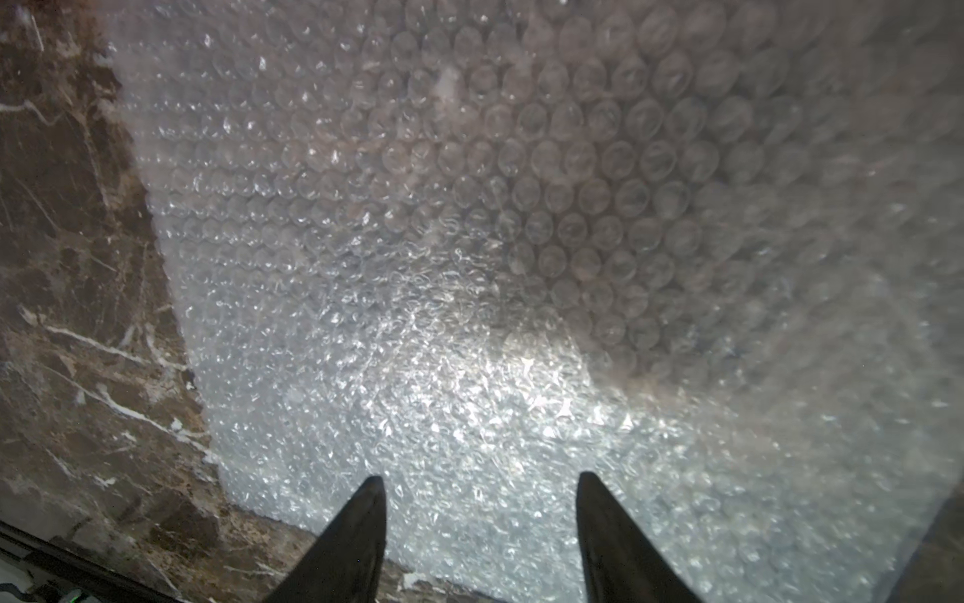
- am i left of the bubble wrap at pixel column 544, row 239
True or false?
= true
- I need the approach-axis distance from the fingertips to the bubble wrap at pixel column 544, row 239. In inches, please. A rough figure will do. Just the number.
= 2
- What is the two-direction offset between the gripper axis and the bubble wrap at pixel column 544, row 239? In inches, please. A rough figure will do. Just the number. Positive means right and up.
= [1, 2]
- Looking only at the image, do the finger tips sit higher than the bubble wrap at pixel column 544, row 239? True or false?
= false
